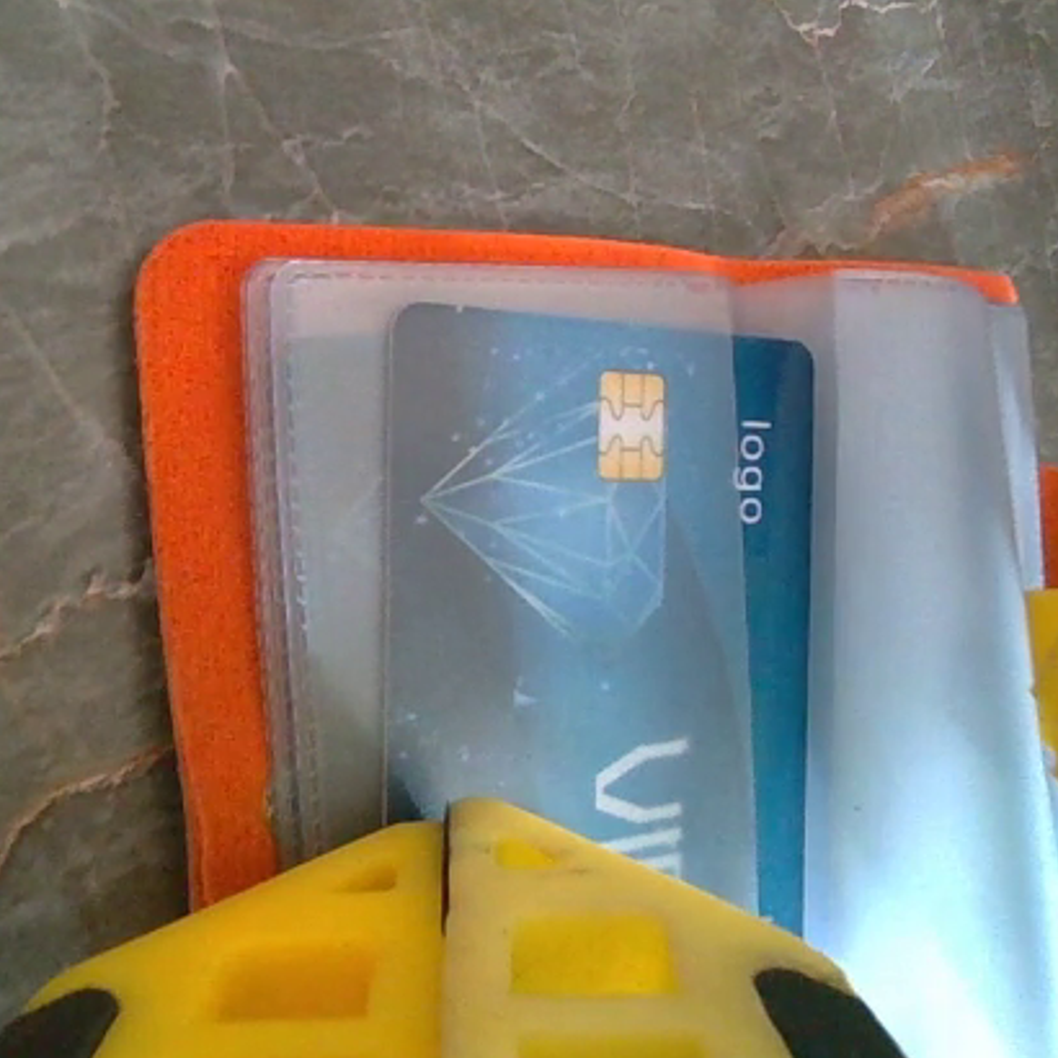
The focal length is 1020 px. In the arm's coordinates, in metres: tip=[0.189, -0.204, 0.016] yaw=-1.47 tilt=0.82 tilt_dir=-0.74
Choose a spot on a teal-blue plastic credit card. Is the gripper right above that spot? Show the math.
Teal-blue plastic credit card: at (579, 612)
Going straight down, the gripper lands at: (404, 838)
Offset right in the picture: about 0.013 m
Offset up in the picture: about 0.022 m
Picture right, in the arm's axes = (cos(yaw), sin(yaw)) = (cos(-1.47), sin(-1.47)) = (0.101, -0.995)
Picture up, in the arm's axes = (-sin(yaw), cos(yaw)) = (0.995, 0.101)
Move = offset right * picture right + offset up * picture up = 0.013 * (0.101, -0.995) + 0.022 * (0.995, 0.101) = (0.023, -0.011) m
Goal = tip + move = (0.189, -0.204) + (0.023, -0.011) = (0.212, -0.215) m
Distance to move = sqrt(0.023^2 + (-0.011)^2) = 0.025 m
Lined up (within 0.02 m)? 0.025 >= 0.02, so no
